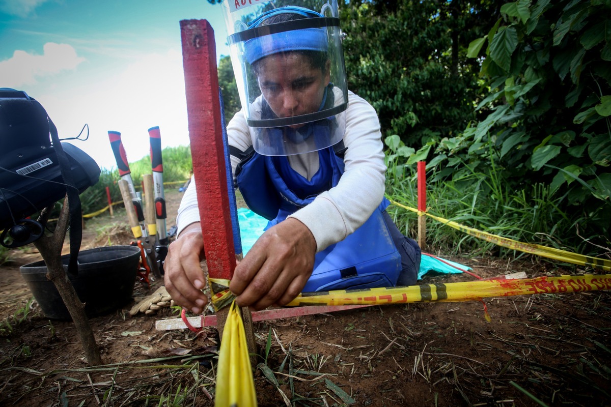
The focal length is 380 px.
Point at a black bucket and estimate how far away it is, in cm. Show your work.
Pixel: (89, 282)
Opposite edges: (33, 293), (137, 270)
Span in the image = sqrt((137 - 33)^2 + (293 - 270)^2) = 107 px
Physical span: about 32.5 cm
Depth = focal length * physical span / span in the image = 380 * 32.5 / 107 = 115.4 cm
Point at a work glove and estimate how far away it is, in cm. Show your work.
Pixel: (153, 302)
Opposite edges: (129, 313), (169, 295)
Span in the image = sqrt((169 - 129)^2 + (313 - 295)^2) = 44 px
Physical span: about 13.7 cm
Depth = focal length * physical span / span in the image = 380 * 13.7 / 44 = 118.3 cm
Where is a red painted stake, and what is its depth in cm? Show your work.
Pixel: (207, 146)
Opposite edges: (195, 19), (220, 278)
Span in the image = sqrt((220 - 195)^2 + (278 - 19)^2) = 260 px
Physical span: about 42.5 cm
Depth = focal length * physical span / span in the image = 380 * 42.5 / 260 = 62.1 cm
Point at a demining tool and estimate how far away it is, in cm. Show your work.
Pixel: (159, 195)
Opposite edges: (155, 127), (162, 269)
Span in the image = sqrt((162 - 155)^2 + (269 - 127)^2) = 142 px
Physical span: about 58.0 cm
Depth = focal length * physical span / span in the image = 380 * 58.0 / 142 = 155.2 cm
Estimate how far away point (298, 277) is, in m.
0.674
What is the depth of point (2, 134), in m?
0.808
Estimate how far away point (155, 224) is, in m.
1.519
